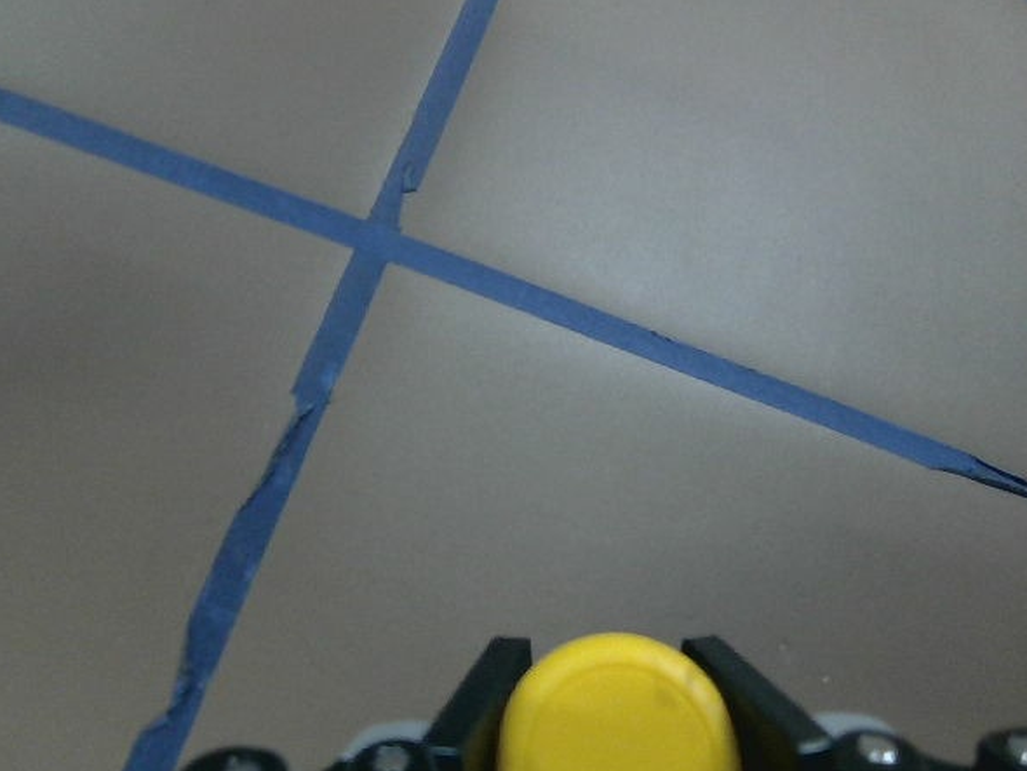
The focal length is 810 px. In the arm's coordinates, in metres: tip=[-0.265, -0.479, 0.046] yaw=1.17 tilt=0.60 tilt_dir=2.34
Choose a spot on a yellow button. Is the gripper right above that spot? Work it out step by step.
Yellow button: at (618, 721)
Going straight down, the gripper lands at: (545, 695)
Error right in the picture: about -0.012 m (measured in the arm's xy plane; from this camera angle, the point appears right of the landing spot)
Error up in the picture: about -0.010 m
Picture right, in the arm's axes = (cos(yaw), sin(yaw)) = (cos(1.17), sin(1.17)) = (0.390, 0.921)
Picture up, in the arm's axes = (-sin(yaw), cos(yaw)) = (-0.921, 0.390)
Move = error right * picture right + error up * picture up = -0.012 * (0.390, 0.921) + (-0.010) * (-0.921, 0.390) = (0.005, -0.015) m
Goal = tip + move = (-0.265, -0.479) + (0.005, -0.015) = (-0.260, -0.494) m
Length of the move = sqrt(0.005^2 + (-0.015)^2) = 0.016 m
Lined up (within 0.02 m)? 0.016 < 0.02, so yes
